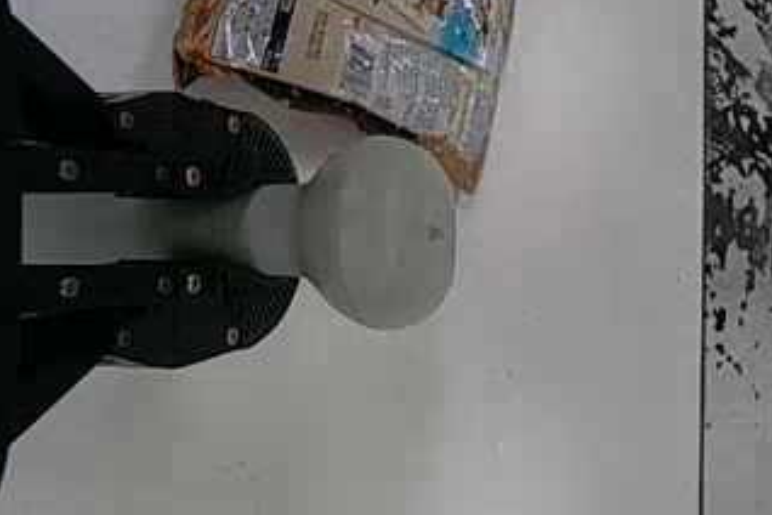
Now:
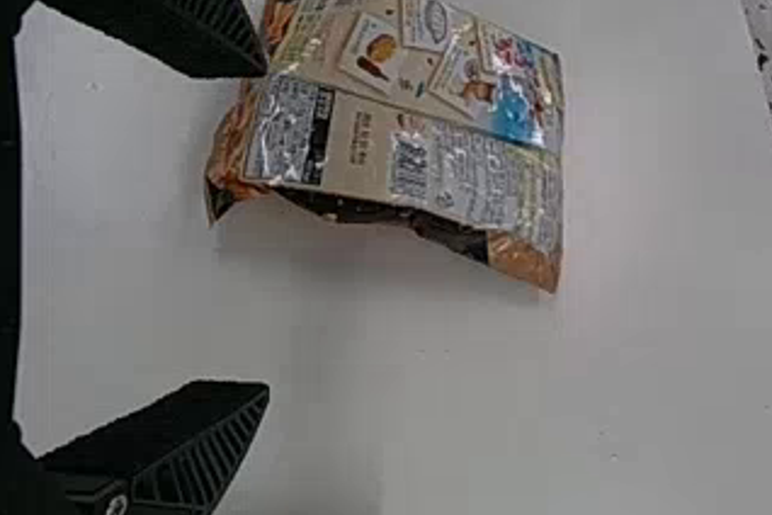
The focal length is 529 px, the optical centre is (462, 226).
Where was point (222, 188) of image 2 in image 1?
[188, 62]
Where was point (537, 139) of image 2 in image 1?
[479, 59]
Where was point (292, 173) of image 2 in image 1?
[253, 59]
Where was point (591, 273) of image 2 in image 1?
[509, 177]
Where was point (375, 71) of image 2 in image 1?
out of view
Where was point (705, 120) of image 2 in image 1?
[639, 50]
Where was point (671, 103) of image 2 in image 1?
[611, 29]
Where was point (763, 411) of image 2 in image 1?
[630, 304]
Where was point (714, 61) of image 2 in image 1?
out of view
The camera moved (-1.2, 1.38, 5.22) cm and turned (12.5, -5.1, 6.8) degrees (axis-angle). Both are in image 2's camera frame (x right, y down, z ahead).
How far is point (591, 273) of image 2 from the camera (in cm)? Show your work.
Match in image 1: (509, 177)
Lens distortion: small
Without the rotation = (509, 177) rotated by (-12.5, 5.1, -6.8) degrees = (558, 285)
Shift in x = 558 - 591 = -33 px
Pixels from centre = 558 - 462 = 96 px
Depth = (focal length * move right - pixels from centre * move ahead) / shift = (529 * (-1.2) - 96 * 5.22) / (-33) = (-634.8 - 501.12) / (-33) = -1135.92 / (-33) = 34.4 cm
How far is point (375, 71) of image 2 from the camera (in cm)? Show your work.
Match in image 1: out of view, so can't triangulate
Depth by eye: about 27.7 cm
